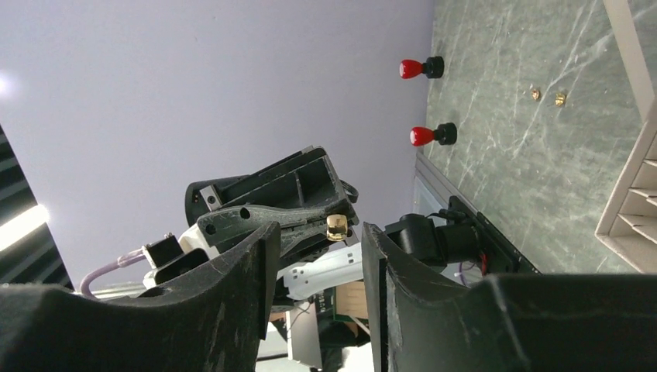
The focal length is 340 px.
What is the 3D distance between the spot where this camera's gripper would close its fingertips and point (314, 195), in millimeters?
68

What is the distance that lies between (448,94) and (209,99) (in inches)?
18.45

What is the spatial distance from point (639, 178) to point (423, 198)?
58.8cm

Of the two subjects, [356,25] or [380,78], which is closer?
[356,25]

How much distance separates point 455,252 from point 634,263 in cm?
32.1

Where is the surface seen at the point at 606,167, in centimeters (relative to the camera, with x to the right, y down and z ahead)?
(25.6, -1.6, 31.3)

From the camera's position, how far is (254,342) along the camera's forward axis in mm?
102

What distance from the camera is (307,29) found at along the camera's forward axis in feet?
2.117

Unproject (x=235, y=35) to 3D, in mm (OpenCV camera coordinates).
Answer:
(-189, -284, 636)

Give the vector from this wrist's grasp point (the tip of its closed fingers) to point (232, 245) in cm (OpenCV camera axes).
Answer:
(-6.5, 2.3, 8.1)

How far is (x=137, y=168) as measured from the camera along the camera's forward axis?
0.727 meters

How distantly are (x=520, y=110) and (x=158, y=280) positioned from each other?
437mm

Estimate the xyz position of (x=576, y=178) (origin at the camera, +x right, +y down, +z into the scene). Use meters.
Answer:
(0.253, -0.006, 0.348)

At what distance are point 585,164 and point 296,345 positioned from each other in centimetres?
93.4

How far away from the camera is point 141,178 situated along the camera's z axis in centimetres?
73.8

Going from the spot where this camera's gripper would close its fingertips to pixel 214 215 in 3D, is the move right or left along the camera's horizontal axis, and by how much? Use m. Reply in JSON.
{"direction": "left", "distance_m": 0.074}

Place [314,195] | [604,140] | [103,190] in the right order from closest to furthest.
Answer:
[314,195] < [604,140] < [103,190]

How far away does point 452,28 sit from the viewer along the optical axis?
22.66 inches

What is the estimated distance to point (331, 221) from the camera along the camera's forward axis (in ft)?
0.527

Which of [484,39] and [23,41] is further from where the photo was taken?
[23,41]

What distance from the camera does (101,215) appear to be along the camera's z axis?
2.507 ft

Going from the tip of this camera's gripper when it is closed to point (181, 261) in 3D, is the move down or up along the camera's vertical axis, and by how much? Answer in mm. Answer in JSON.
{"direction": "down", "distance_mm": 38}

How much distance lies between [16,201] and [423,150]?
2130 mm

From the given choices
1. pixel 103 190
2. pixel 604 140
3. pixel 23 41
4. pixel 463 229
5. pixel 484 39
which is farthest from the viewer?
pixel 103 190

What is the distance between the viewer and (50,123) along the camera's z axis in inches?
26.22

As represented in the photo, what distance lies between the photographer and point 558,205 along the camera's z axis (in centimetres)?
37.6

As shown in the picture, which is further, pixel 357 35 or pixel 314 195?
pixel 357 35
